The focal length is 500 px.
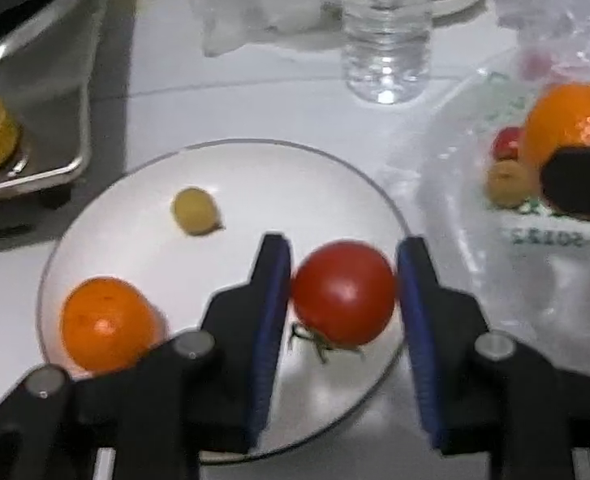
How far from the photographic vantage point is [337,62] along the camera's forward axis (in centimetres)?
37.8

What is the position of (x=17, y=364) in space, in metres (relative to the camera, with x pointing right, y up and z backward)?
(-0.146, -0.073, -0.230)

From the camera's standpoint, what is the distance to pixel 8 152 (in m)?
0.23

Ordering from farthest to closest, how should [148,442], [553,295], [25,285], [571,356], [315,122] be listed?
1. [315,122]
2. [25,285]
3. [553,295]
4. [571,356]
5. [148,442]

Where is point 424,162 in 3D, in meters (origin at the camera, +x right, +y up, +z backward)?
(0.071, 0.042, -0.265)

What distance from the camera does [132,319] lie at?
199 mm

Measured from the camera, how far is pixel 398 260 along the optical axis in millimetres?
118

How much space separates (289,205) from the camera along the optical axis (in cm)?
26.9

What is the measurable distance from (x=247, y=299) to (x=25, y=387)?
1.88 inches

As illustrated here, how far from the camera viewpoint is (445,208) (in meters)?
0.26

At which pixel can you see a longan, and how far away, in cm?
(195, 211), 25.4 cm

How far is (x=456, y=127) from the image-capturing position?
0.27m

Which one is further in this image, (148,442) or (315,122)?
(315,122)

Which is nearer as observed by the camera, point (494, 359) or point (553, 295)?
point (494, 359)

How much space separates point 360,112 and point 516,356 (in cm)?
28.1

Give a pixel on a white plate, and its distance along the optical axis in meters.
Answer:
[263, 196], 0.273 meters

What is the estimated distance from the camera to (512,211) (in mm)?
261

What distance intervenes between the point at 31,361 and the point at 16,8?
0.871 ft

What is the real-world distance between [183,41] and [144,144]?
153mm

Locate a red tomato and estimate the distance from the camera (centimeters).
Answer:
(344, 291), 11.7 centimeters
